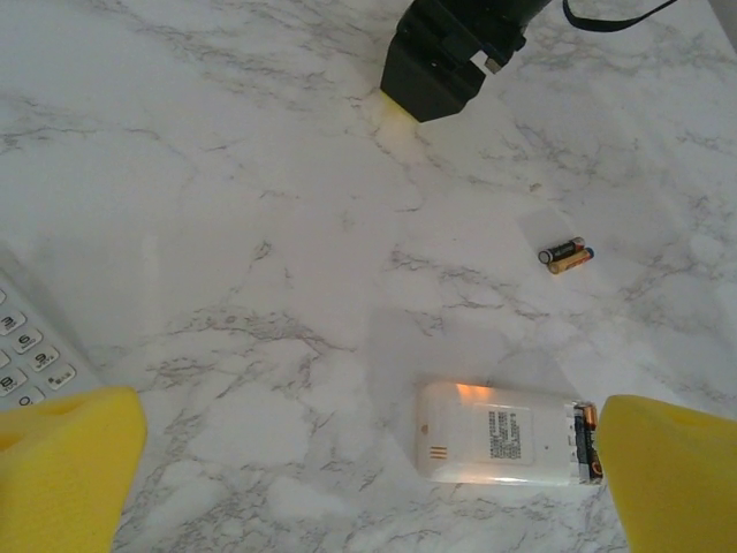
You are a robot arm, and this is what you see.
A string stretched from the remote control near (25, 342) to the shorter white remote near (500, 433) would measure 9.4 in.
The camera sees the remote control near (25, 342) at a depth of 7.4 in.
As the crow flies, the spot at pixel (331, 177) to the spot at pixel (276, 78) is 3.2 in.
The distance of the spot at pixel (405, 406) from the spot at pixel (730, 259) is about 14.6 in.
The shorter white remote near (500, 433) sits 10.1 in from the camera.
